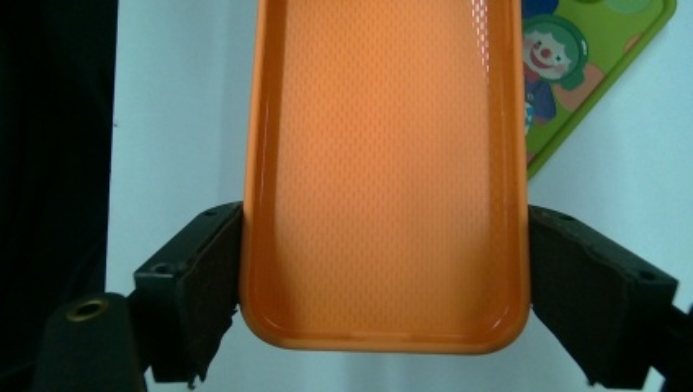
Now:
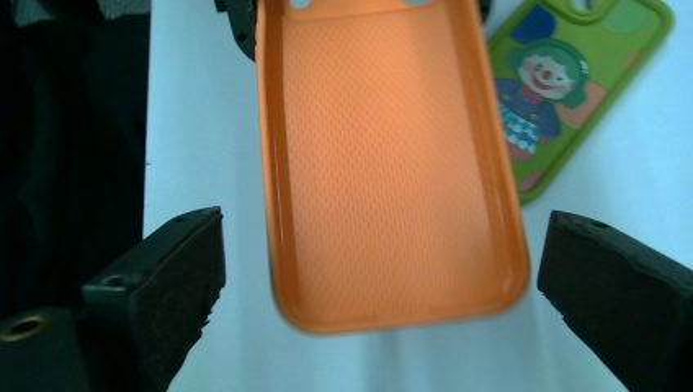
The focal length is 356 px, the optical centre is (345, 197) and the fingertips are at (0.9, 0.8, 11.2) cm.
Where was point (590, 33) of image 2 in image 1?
[593, 12]
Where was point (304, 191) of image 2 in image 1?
[291, 181]
